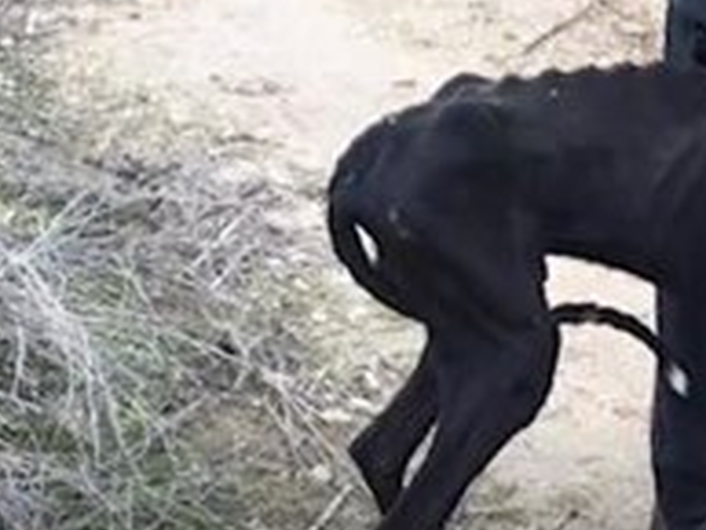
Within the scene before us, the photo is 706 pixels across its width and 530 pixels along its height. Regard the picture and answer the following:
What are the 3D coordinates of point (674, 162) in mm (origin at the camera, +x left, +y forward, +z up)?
(-406, 2976, 129)

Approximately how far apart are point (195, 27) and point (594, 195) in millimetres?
3071

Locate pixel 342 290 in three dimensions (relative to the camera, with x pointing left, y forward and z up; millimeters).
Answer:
(19, 4536, -48)

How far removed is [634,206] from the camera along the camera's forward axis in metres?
3.00

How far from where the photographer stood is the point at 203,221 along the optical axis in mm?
4726

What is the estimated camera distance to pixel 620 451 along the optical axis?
3983 mm

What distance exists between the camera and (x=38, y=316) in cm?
399

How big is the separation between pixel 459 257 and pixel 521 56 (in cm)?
286

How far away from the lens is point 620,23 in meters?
5.92

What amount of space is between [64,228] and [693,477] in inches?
60.5

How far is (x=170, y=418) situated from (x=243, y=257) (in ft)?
2.31

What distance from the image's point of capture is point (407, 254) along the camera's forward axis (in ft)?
9.77

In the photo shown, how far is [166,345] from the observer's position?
4172 millimetres

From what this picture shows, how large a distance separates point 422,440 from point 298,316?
1.10m

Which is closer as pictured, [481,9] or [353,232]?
[353,232]

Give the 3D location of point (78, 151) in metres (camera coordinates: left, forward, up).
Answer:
(0.57, 5.10, 0.24)

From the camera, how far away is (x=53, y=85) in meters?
5.53

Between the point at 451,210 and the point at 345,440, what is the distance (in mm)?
1124

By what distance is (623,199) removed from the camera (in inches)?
118
